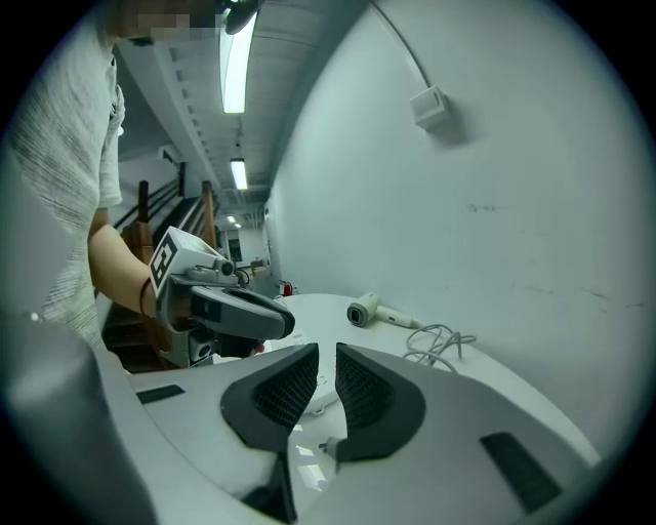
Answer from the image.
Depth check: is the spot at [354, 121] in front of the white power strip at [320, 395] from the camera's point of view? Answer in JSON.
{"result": false}
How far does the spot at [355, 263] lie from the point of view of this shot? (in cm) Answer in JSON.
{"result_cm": 68.7}
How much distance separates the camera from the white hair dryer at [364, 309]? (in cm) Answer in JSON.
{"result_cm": 41.8}
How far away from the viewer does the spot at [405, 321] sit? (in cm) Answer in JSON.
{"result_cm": 39.1}
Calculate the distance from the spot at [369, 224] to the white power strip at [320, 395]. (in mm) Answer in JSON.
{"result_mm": 535}
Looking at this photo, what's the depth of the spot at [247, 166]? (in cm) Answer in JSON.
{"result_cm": 234.3}
